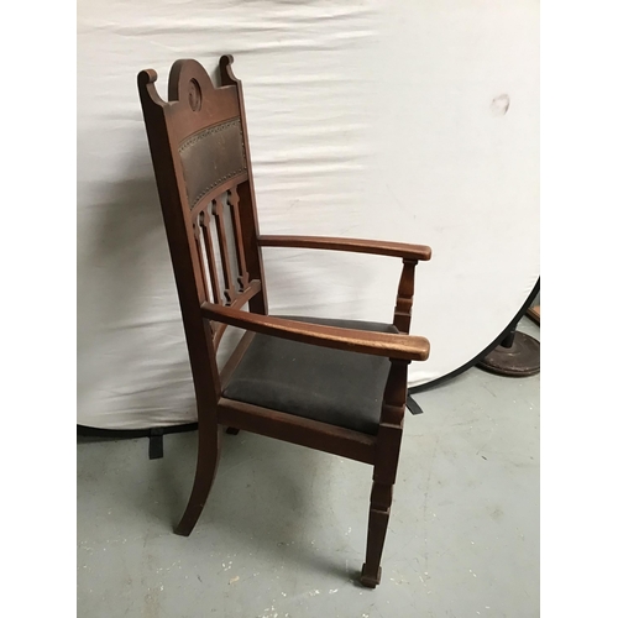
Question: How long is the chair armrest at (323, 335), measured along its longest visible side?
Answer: 1.7 feet

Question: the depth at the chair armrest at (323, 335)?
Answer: 4.8 feet

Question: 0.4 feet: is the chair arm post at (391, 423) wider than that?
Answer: No

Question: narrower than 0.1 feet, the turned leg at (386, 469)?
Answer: No

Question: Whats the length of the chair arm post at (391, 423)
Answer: 1.0 feet

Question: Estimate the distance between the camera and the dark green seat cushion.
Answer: 5.6 feet

